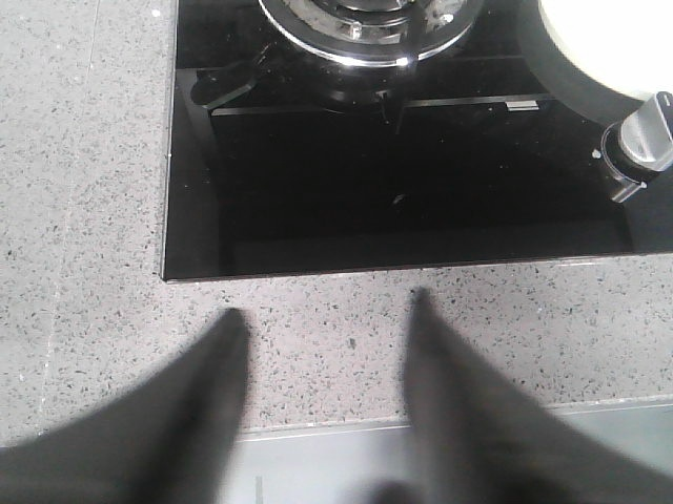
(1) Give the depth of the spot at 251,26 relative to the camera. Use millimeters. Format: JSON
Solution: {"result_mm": 385}
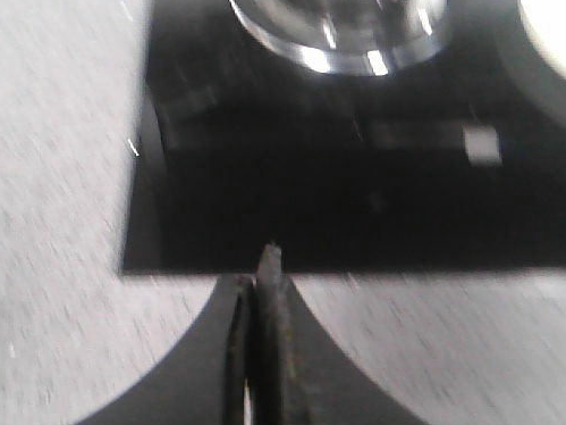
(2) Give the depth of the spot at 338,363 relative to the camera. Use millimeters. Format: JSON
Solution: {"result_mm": 88}
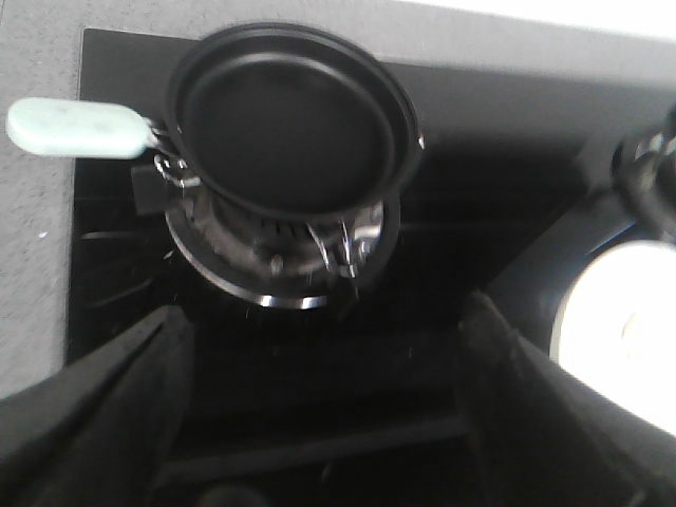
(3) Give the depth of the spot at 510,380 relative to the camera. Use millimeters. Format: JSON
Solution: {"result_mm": 92}
